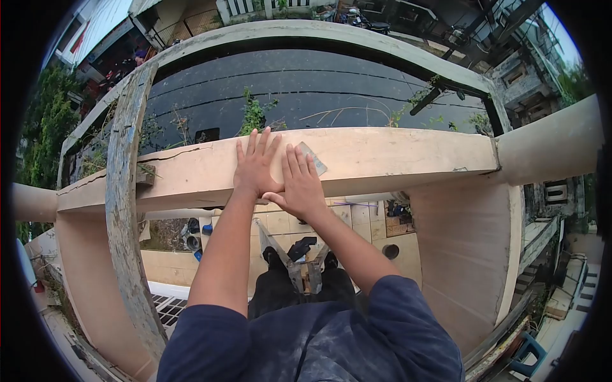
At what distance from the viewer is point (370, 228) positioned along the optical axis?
12.816 ft

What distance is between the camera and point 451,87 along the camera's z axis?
862mm

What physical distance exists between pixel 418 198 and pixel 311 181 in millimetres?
1253

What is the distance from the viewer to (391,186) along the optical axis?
66.51 inches

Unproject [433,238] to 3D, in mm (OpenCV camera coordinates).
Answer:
(854, 331, 1160)

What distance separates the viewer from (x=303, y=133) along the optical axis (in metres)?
0.500

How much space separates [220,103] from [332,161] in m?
0.699

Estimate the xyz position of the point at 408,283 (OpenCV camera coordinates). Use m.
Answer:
(0.196, 0.189, 0.331)

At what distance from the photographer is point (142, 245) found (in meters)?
3.285

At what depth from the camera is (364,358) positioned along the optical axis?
7.21 inches

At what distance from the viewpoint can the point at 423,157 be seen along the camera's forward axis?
51.4 centimetres

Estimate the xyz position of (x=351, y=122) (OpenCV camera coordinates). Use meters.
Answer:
(0.182, -0.319, 0.852)

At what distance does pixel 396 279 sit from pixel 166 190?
0.632 meters

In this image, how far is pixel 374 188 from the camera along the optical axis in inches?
75.64

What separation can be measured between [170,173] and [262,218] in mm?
3260

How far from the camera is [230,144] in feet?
1.597

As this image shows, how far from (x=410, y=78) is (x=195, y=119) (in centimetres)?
119.9

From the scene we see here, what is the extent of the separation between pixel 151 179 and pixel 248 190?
35.3cm
